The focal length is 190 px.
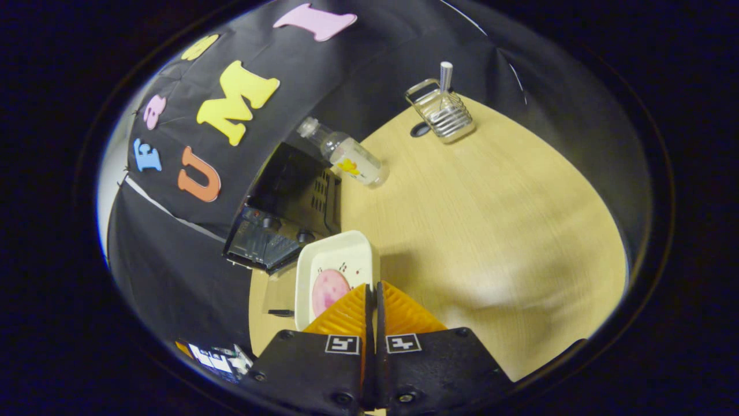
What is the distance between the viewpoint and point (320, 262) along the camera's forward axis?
0.703 feet

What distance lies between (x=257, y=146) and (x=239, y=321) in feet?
3.826

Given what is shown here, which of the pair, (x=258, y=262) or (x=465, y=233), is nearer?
(x=465, y=233)

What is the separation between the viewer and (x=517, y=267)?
0.138 meters

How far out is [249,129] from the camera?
52.3 cm

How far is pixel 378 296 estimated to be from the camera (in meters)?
0.120

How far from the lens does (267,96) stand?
0.442 m

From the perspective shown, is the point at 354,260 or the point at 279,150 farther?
the point at 279,150

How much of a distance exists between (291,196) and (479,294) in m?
0.348

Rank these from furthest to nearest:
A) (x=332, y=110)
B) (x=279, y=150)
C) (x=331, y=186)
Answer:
(x=332, y=110)
(x=331, y=186)
(x=279, y=150)

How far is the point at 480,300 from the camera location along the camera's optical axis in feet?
0.490

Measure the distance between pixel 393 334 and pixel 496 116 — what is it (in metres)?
0.374

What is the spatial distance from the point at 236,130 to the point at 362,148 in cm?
58.6

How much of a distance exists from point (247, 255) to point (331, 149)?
0.470m

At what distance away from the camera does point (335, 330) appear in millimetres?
80

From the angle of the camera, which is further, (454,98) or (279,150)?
(279,150)

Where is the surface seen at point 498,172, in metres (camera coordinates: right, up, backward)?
(0.171, 0.060, -0.200)

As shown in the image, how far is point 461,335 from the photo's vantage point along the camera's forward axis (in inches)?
2.30

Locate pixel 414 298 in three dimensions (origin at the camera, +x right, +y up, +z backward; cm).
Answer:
(5.5, -12.3, -20.6)

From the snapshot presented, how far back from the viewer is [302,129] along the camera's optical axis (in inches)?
10.66

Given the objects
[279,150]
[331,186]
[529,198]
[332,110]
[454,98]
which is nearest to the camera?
[529,198]

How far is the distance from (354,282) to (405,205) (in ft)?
0.566

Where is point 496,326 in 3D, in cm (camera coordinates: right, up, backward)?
(12.7, -13.2, -11.8)
